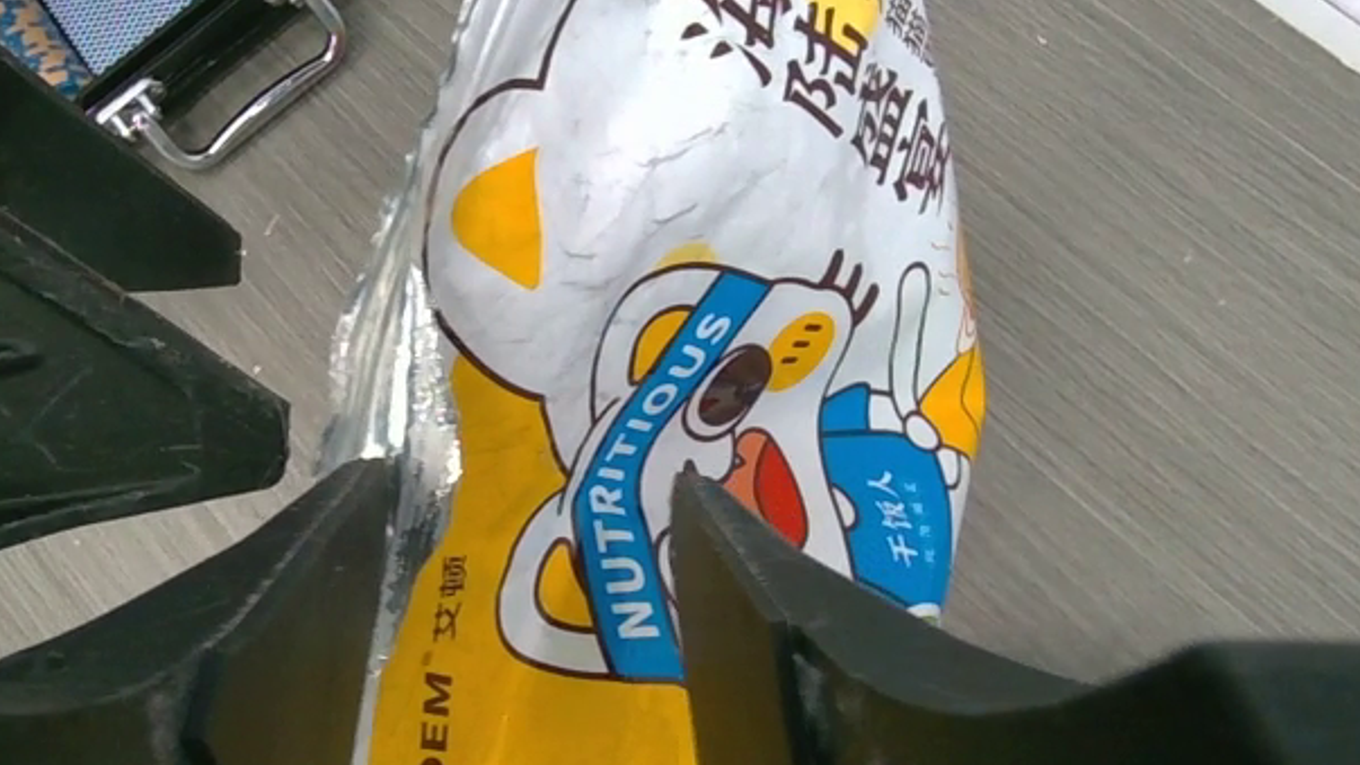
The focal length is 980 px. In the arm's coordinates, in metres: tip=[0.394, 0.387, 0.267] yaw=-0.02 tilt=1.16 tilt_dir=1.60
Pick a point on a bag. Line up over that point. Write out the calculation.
Bag: pixel (664, 296)
Spot straight below the gripper: (558, 531)
Error right in the picture ~ 0.023 m
Error up in the picture ~ 0.045 m
Picture right, in the arm's axes = (cos(yaw), sin(yaw)) = (cos(-0.02), sin(-0.02)) = (1.000, -0.020)
Picture up, in the arm's axes = (-sin(yaw), cos(yaw)) = (0.020, 1.000)
Move = error right * picture right + error up * picture up = 0.023 * (1.000, -0.020) + 0.045 * (0.020, 1.000) = (0.024, 0.045) m
Target = tip + move = (0.394, 0.387) + (0.024, 0.045) = (0.418, 0.432) m
Distance to move = sqrt(0.024**2 + 0.045**2) = 0.051 m
Lined up before moving (within 0.02 m)? 0.051 >= 0.02, so no
